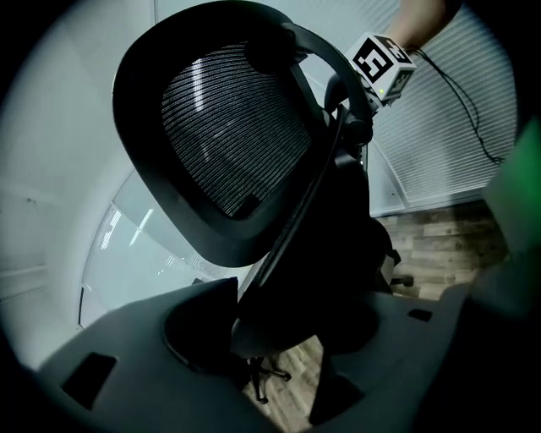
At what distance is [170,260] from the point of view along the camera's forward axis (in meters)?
1.140

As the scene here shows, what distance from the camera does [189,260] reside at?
4.009 feet

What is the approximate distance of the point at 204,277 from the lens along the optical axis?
125.0cm

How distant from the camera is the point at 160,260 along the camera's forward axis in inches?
43.16

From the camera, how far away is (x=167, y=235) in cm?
116.5

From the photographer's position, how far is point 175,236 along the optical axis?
119.7cm
